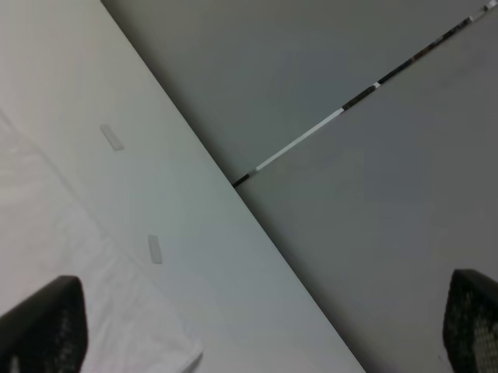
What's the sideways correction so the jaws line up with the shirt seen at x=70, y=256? Left by 0.150 m.
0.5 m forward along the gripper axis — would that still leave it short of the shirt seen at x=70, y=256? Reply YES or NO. NO.
